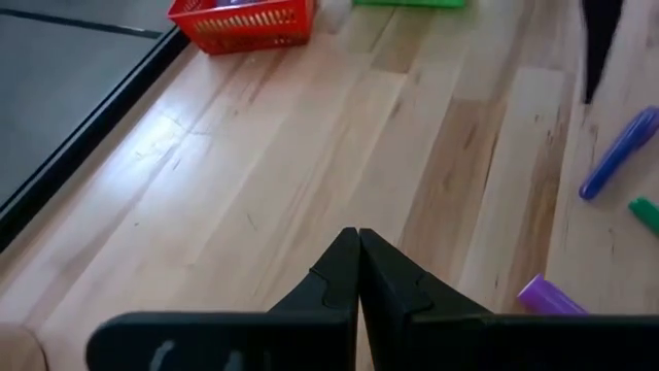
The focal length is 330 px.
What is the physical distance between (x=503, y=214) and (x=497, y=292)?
0.052 m

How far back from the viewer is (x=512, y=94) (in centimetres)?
27.2

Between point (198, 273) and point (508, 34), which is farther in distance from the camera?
point (508, 34)

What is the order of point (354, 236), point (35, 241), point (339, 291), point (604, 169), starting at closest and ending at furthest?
point (339, 291)
point (354, 236)
point (604, 169)
point (35, 241)

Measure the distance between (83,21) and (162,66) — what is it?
271.9 cm

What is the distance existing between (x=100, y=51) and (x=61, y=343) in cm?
242.3

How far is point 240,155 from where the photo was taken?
0.966 ft

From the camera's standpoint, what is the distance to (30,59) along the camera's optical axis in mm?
2180

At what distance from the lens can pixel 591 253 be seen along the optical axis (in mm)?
198

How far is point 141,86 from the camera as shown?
1.208 ft

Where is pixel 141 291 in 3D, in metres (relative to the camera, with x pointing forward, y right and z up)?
(0.243, -0.140, -0.075)

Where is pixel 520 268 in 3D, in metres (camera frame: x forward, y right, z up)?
(0.202, 0.115, -0.048)

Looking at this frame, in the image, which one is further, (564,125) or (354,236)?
(564,125)

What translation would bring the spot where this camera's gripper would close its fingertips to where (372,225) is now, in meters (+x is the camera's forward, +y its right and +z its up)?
(0.126, 0.018, -0.006)

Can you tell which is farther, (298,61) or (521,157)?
(298,61)

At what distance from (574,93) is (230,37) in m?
0.326

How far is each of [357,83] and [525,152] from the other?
0.155 meters

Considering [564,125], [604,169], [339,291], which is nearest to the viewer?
[339,291]

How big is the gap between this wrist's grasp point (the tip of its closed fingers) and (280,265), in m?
0.136

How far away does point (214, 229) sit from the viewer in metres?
0.259

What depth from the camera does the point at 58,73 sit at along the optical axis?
6.602 feet

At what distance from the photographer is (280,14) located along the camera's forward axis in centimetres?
32.3

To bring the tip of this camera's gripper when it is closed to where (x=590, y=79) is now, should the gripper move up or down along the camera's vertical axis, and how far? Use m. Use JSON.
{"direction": "up", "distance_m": 0.079}

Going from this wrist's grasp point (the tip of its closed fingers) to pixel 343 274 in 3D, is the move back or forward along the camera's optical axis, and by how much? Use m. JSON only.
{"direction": "back", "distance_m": 0.036}

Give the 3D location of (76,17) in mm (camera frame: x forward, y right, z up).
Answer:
(2395, -1849, 1251)

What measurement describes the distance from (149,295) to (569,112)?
1.121ft

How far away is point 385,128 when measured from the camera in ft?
0.916
